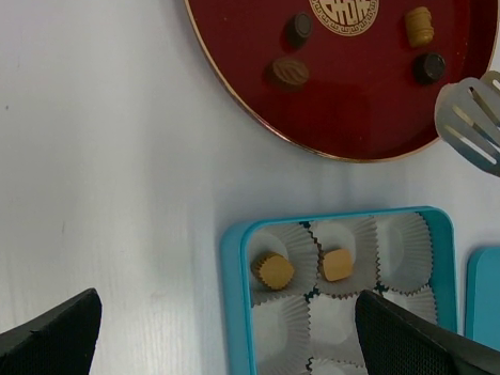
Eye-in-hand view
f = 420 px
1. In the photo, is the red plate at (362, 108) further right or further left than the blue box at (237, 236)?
Right
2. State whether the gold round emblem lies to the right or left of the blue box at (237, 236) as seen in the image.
Right
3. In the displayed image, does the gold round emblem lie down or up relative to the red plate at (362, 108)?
Up
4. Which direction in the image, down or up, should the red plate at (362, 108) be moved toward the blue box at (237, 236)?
Down
